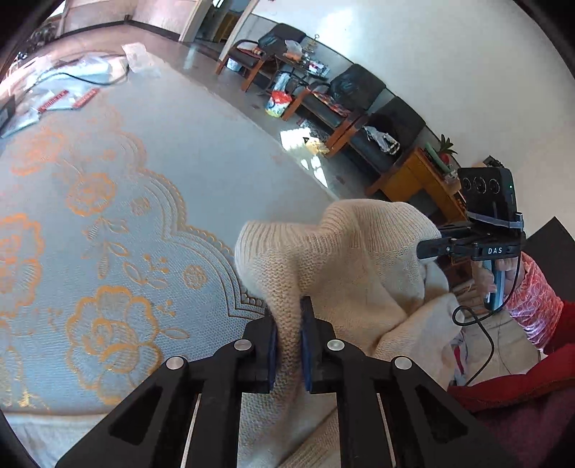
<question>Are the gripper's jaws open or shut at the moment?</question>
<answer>The two jaws look slightly open, with the beige cloth visible between them.</answer>
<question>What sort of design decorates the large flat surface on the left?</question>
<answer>It has a floral pattern with scalloped, lace-like borders.</answer>
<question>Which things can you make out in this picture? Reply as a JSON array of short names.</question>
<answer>["beige cloth", "patterned table covering", "chairs", "wooden cabinet", "potted plant", "black handheld device with a cable", "gripper fingers"]</answer>
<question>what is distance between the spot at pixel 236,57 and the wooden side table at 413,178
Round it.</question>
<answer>2.6 m or so.</answer>
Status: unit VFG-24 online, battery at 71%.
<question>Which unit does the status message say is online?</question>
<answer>VFG-24</answer>
